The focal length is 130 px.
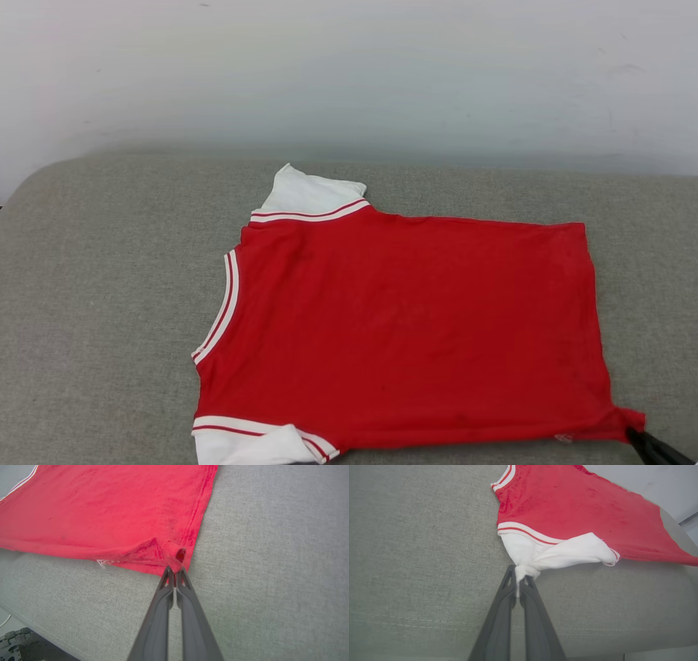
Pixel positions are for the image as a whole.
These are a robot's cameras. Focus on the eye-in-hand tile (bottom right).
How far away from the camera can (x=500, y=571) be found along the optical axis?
0.519ft

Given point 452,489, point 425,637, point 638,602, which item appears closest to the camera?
point 425,637

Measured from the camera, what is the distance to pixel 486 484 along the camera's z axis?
0.676 feet

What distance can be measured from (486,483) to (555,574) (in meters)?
0.175

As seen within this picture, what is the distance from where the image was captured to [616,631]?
180mm

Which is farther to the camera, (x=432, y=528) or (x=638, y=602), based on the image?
(x=638, y=602)

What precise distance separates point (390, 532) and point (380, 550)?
0.021 metres

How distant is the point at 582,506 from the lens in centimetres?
25.9

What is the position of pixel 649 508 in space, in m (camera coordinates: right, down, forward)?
(0.383, -0.152, 0.386)

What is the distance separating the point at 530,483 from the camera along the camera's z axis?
0.237 m

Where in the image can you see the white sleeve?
(545,554)

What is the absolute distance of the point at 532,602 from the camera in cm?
7.1

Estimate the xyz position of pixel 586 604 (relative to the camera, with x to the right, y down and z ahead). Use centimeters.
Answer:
(8.3, 6.1, 17.4)

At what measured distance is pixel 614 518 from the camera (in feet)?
0.907

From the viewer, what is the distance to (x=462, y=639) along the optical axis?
12.6 centimetres

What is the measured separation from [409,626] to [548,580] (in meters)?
0.151

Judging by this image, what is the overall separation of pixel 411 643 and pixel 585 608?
0.630 feet

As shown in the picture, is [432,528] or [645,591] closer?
[432,528]
